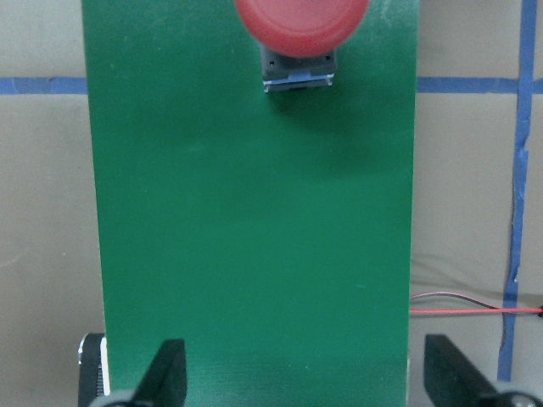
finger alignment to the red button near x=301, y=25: 0 cm to the left and 11 cm up
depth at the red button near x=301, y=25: 11 cm
